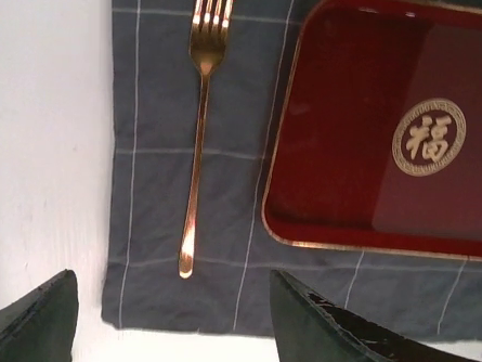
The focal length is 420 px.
fingertip distance (the tray at pixel x=398, y=157): 0.241 metres
the rose-gold fork at pixel x=208, y=33 left-right relation to gripper: right
range to the cloth at pixel x=427, y=298 from gripper tips: 0.313 metres
axial distance tip to the rose-gold fork at pixel x=208, y=33: 0.180 metres
